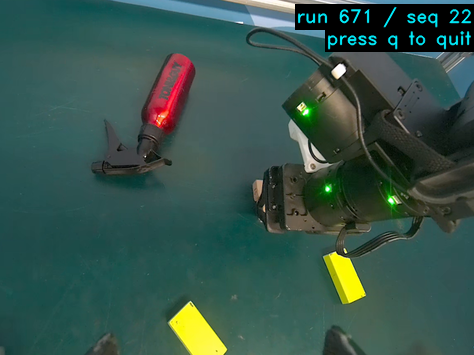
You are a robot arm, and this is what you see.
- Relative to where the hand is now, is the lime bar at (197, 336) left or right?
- left
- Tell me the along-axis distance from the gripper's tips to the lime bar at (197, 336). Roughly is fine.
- 127mm
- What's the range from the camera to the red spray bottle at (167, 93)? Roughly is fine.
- 359mm
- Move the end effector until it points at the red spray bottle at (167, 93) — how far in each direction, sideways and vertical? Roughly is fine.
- 63mm to the left, 20mm up
